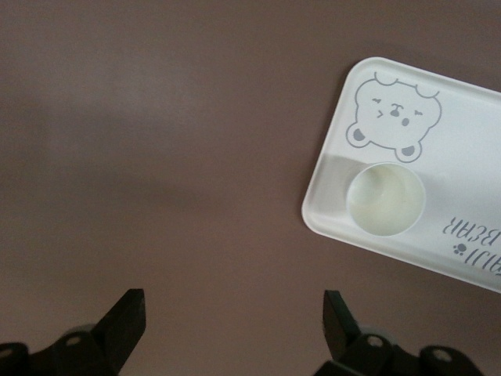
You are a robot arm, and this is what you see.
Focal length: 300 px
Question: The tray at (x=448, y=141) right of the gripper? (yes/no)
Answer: Yes

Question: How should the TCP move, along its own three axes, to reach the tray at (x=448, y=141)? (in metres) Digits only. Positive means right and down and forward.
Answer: 0.245, -0.105, 0.209

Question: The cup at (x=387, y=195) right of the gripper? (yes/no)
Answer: Yes

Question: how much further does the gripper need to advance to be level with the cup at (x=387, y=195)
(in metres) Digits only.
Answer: 0.217

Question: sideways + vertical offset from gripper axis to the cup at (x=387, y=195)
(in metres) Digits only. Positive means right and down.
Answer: 0.177, -0.038

